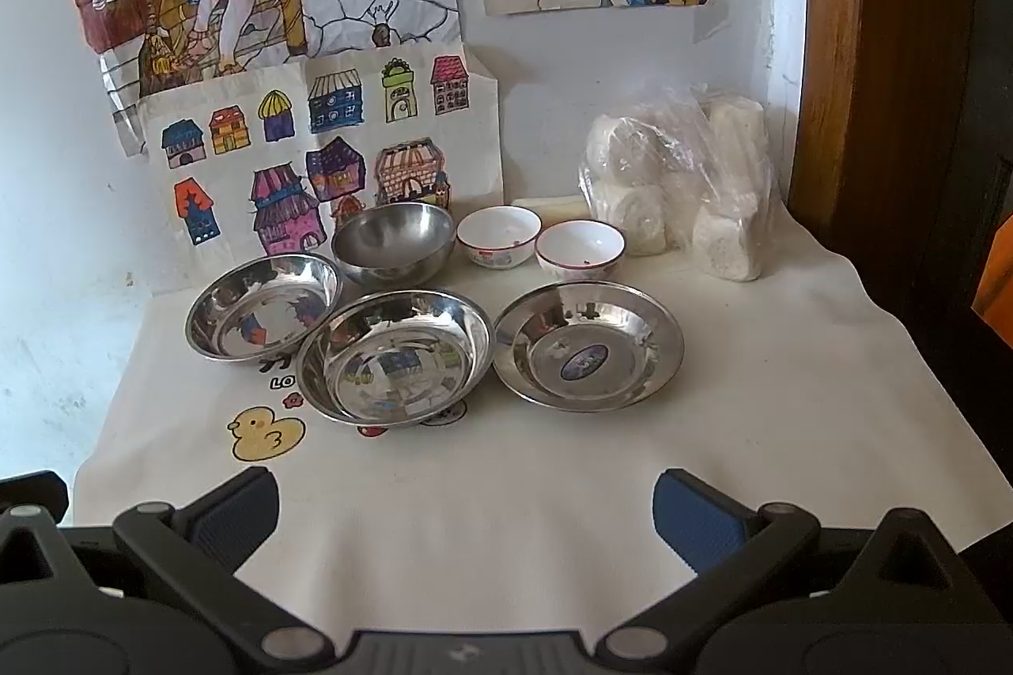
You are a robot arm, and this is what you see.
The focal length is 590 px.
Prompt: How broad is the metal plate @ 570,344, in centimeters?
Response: About 15.9 centimeters.

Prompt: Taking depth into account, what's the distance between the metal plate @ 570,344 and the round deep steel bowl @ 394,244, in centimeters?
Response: About 22.0 centimeters.

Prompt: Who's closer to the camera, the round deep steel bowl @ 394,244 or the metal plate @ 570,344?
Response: The metal plate.

